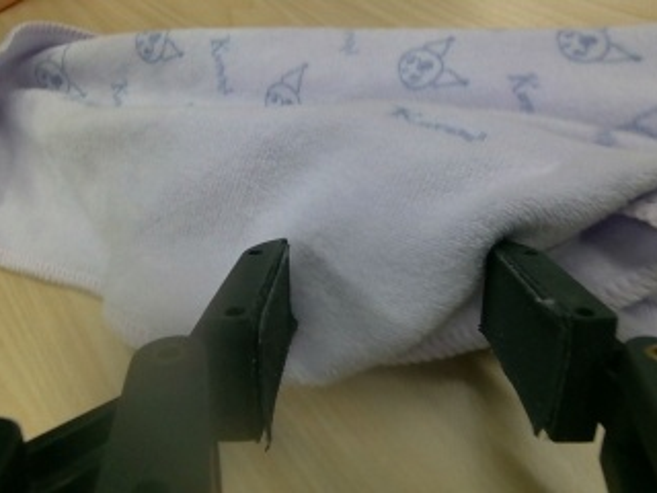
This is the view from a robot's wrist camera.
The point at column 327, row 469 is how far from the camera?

about 12.0 cm

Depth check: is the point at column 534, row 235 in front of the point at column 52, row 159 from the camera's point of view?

yep

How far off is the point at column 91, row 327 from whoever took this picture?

about 16.1 cm

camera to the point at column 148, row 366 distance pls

about 6.5 cm

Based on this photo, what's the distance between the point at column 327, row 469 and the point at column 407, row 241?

about 6.7 cm

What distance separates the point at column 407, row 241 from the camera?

about 9.9 cm

